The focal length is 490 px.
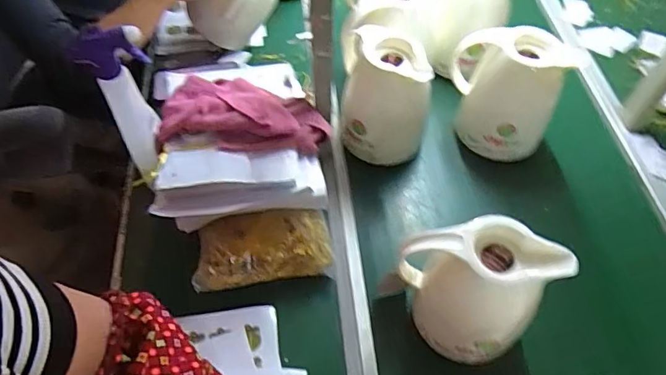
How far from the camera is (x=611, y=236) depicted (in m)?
0.77

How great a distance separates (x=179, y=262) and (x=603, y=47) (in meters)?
0.95

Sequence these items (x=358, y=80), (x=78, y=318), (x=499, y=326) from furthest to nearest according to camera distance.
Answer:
(x=358, y=80) → (x=499, y=326) → (x=78, y=318)

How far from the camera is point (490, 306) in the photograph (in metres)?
0.54

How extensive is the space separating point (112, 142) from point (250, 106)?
477 millimetres

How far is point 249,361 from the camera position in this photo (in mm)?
633

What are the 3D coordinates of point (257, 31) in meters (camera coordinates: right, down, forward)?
(-0.128, -0.266, 0.827)

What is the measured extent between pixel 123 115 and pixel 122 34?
13.1cm

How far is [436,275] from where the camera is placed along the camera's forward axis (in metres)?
0.58

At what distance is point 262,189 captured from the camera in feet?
2.08

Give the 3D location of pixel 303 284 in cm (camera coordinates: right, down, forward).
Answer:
(-4.4, 14.4, 72.2)

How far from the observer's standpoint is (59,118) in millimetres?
833

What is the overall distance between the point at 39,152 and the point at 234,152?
442mm

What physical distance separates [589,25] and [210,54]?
0.74 metres

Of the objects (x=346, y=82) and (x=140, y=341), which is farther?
(x=346, y=82)

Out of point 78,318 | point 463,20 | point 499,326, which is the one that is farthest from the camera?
point 463,20

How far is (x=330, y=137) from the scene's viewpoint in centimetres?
69.2

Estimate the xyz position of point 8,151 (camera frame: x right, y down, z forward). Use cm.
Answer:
(-56.0, -6.2, 83.8)

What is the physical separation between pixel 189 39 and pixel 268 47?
0.14 metres

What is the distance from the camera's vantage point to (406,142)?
0.72 meters

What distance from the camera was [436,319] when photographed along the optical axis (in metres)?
0.61

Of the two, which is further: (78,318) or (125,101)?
(125,101)

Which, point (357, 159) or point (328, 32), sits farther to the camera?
point (357, 159)
